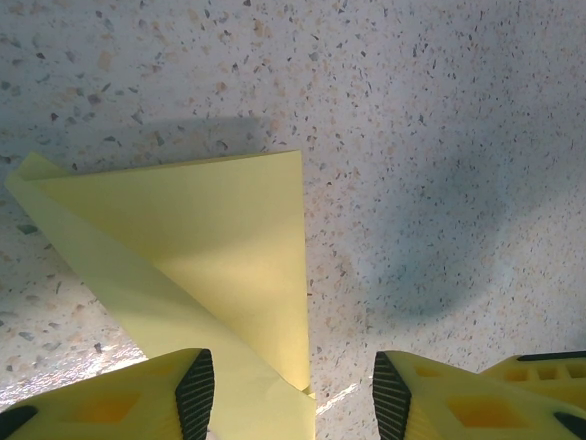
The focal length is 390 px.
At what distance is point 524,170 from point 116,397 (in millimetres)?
284

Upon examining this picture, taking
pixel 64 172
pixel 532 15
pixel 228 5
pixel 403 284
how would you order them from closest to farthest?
pixel 64 172 < pixel 228 5 < pixel 403 284 < pixel 532 15

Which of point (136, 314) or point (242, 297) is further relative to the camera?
point (242, 297)

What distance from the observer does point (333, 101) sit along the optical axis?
0.162 metres

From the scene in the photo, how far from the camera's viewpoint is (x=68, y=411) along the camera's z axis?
61 millimetres

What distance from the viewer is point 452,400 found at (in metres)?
0.068

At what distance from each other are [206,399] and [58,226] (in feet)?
0.208

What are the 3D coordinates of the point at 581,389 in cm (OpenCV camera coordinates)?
(11.1, 6.5, 15.0)

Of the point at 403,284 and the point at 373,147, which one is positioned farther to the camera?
the point at 403,284

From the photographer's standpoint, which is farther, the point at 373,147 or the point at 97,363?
the point at 373,147

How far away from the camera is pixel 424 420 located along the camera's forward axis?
6.0 centimetres

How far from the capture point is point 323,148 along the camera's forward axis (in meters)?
0.162

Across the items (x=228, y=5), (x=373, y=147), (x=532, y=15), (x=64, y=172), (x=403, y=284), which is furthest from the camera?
(x=532, y=15)

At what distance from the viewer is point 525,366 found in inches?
6.67

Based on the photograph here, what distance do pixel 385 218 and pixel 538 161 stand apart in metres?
0.163

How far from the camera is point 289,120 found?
0.151 meters

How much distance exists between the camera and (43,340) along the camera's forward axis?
0.111 meters

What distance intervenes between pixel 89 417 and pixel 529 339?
1.125ft

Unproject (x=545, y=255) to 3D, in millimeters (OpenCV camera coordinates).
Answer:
(201, 28, 310)

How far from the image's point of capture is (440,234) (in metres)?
0.220

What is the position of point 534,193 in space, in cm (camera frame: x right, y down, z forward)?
(17.5, -1.9, 28.3)

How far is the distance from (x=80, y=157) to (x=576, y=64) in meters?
0.343

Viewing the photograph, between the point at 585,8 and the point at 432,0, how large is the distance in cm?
18.3
